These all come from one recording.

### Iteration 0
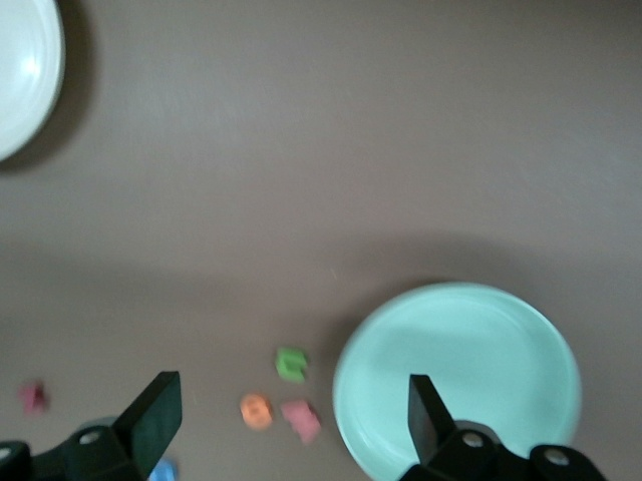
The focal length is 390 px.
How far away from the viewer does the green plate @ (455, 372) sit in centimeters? 33.3 cm
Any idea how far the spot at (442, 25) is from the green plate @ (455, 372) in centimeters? 28.3 cm
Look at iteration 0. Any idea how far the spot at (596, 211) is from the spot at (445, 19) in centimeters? 19.6 cm
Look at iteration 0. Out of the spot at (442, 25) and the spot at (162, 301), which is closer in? the spot at (442, 25)

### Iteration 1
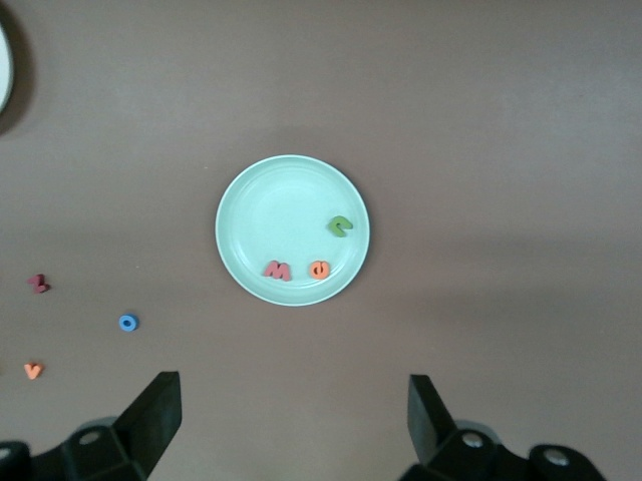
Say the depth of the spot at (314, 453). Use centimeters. 59.9 cm
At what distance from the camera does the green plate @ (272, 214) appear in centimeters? 51.4 cm
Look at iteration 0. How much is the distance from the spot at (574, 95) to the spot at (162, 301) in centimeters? 38.0 cm
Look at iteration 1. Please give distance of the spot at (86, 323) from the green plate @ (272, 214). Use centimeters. 33.3 cm
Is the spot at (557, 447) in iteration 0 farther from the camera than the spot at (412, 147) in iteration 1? no
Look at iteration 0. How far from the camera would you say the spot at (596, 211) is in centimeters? 31.3 cm
